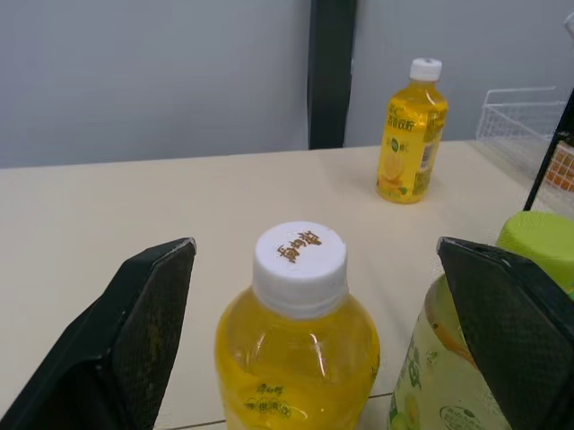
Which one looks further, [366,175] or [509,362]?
[366,175]

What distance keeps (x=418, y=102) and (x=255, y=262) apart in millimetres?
322

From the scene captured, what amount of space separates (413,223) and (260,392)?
0.309m

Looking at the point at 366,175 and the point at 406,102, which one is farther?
the point at 366,175

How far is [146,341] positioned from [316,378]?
76mm

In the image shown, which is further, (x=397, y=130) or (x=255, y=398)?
(x=397, y=130)

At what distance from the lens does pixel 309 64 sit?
0.636 m

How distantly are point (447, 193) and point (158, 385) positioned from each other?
0.443 metres

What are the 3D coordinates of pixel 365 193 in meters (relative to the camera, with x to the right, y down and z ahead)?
(0.098, -0.028, 0.446)

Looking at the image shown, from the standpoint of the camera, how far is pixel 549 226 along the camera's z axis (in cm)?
11.9

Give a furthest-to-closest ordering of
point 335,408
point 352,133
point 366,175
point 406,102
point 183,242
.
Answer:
point 352,133 → point 366,175 → point 406,102 → point 335,408 → point 183,242

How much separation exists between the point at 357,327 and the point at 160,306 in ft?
0.280

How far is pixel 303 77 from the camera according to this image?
0.653 meters

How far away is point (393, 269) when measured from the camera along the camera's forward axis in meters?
0.331

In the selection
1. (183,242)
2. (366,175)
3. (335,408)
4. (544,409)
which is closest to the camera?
(544,409)

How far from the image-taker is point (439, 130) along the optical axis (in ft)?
1.249

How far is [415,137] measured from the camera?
37.7 cm

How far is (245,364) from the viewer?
129 millimetres

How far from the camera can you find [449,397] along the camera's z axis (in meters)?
0.139

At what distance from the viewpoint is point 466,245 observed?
8.9 centimetres

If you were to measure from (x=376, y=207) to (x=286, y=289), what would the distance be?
0.329 metres

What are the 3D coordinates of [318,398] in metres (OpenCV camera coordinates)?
(0.011, 0.065, 0.125)

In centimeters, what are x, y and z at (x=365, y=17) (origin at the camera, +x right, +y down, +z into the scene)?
(13.5, -34.7, 60.7)
